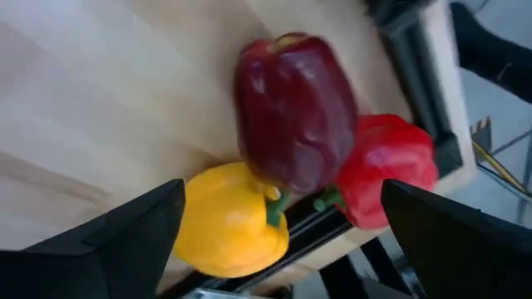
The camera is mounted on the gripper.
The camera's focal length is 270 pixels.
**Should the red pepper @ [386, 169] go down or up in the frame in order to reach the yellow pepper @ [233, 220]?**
down

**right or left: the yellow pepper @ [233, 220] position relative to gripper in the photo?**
left

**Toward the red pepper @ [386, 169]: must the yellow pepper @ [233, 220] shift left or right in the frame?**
right

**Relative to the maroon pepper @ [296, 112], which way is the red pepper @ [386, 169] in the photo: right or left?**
right

